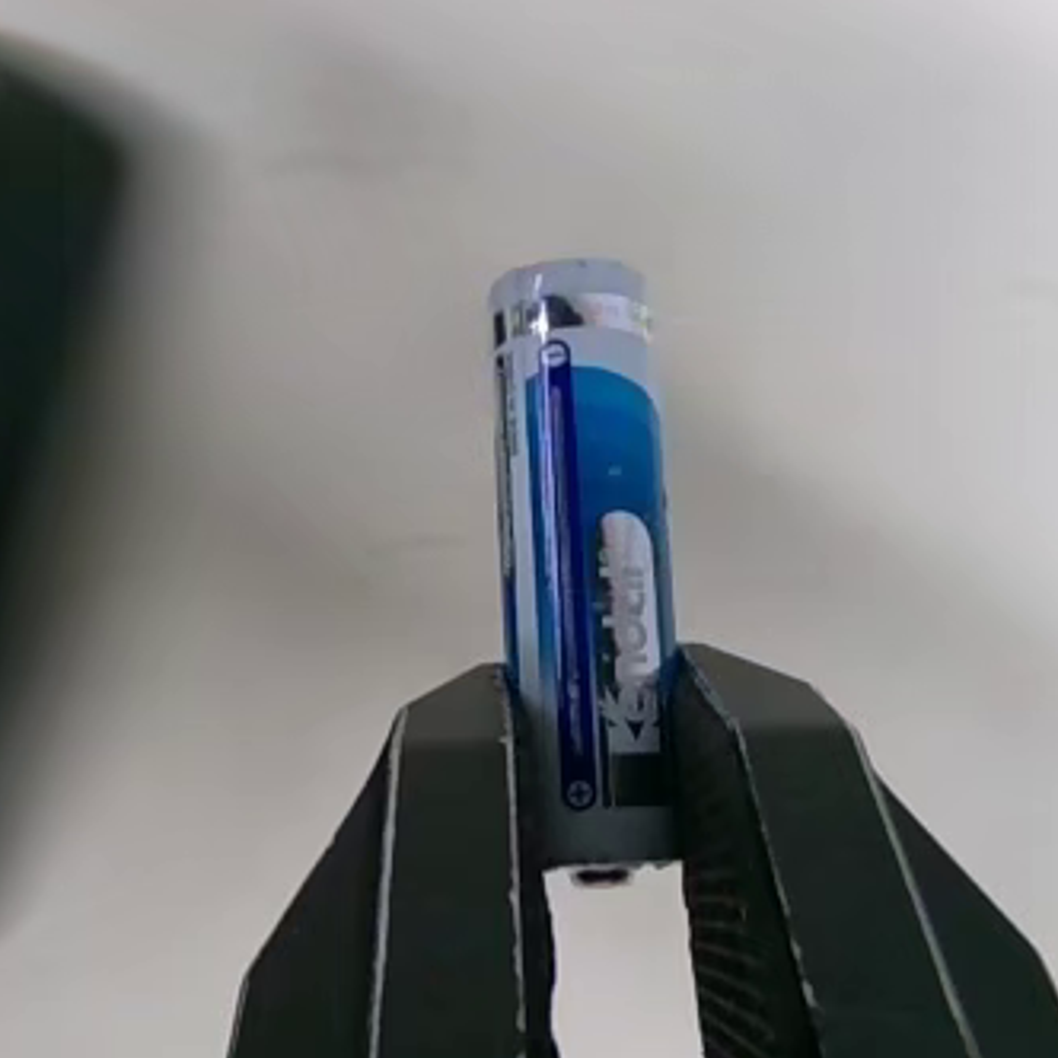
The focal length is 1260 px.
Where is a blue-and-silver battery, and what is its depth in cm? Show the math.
Pixel: (578, 412)
Endpoints: (572, 259), (600, 867)
Apparent size = sqrt((600 - 572)^2 + (867 - 259)^2) = 609 px
Physical size ≈ 4.6 cm
Depth = focal length * physical size / apparent size = 1260 * 4.6 / 609 = 9.5 cm
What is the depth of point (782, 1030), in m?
0.062
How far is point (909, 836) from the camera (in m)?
0.070
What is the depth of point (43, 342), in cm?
13.5
